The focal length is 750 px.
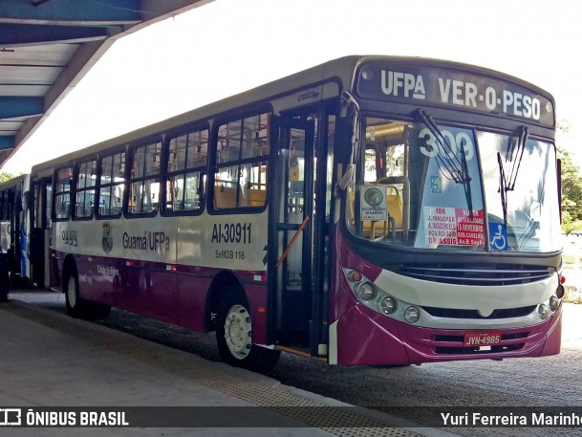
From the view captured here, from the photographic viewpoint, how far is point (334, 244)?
271 inches

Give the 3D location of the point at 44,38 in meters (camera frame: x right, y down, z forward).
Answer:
(-5.68, -4.14, 17.24)

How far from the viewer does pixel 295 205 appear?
7.74m

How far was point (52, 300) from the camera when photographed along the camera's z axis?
17614 millimetres

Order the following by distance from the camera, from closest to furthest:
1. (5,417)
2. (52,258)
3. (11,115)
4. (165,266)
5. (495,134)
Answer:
(5,417) → (495,134) → (165,266) → (52,258) → (11,115)

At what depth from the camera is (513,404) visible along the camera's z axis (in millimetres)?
7289

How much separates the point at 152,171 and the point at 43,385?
4.05 meters

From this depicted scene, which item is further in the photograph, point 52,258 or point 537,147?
point 52,258

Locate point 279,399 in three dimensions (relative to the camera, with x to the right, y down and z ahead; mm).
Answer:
(-103, 1616, 6695)

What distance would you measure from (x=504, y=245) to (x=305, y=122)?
2.26 m

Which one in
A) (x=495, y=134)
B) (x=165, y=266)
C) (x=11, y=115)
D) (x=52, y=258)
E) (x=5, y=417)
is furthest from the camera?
(x=11, y=115)

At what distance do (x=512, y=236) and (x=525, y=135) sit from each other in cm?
106

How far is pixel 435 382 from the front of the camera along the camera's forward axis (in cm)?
834

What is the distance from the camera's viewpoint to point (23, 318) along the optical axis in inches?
488

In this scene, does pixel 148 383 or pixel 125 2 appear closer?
pixel 148 383

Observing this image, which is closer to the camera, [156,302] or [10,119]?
[156,302]

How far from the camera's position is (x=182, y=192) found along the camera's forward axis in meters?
9.66

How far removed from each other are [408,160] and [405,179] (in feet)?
0.58

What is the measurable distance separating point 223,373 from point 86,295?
19.7ft

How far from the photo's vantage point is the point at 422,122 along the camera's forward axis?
6909 mm

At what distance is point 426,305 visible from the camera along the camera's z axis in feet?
21.9

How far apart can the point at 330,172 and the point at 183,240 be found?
3.08m

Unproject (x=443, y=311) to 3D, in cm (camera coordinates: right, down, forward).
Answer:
(138, 84, 676)
